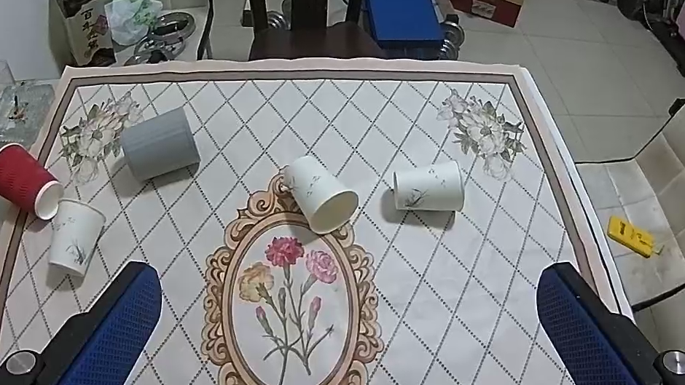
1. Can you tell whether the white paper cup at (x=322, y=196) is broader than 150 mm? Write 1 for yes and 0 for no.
0
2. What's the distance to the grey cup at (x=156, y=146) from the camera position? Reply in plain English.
It's about 579 mm away.
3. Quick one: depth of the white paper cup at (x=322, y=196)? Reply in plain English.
Estimated at 554 mm.
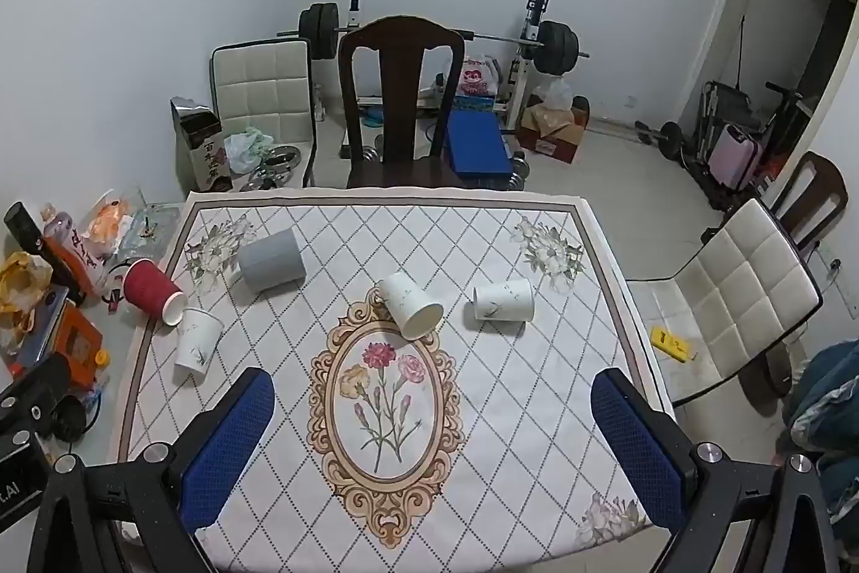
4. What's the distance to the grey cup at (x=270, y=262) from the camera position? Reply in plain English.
It's about 562 mm away.
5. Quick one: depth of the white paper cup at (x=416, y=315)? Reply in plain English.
Estimated at 538 mm.
